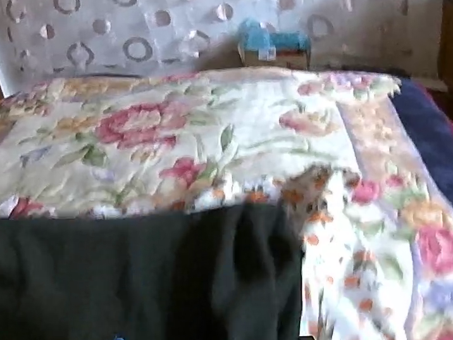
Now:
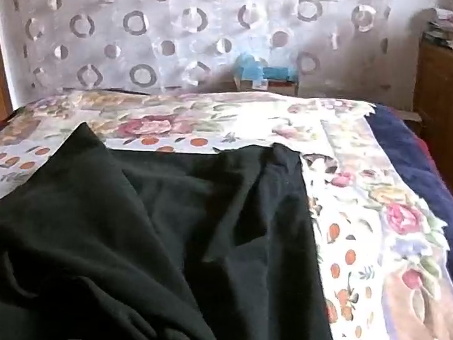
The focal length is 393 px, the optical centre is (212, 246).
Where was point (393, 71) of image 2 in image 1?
[415, 34]
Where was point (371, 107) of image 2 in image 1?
[395, 84]
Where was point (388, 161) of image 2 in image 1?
[420, 160]
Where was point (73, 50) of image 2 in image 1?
[60, 29]
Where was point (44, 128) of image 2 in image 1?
[19, 131]
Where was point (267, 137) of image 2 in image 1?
[273, 130]
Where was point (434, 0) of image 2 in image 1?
out of view
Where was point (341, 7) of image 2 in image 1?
out of view
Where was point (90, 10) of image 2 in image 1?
out of view
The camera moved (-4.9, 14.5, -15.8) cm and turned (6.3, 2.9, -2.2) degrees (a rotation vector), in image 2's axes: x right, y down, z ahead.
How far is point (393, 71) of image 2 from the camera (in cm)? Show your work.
In image 1: (415, 34)
Lens distortion: too large to triangulate
Estimated depth ≈ 181.4 cm
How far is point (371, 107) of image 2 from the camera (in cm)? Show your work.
In image 1: (395, 84)
Lens distortion: too large to triangulate
Estimated depth ≈ 132.5 cm
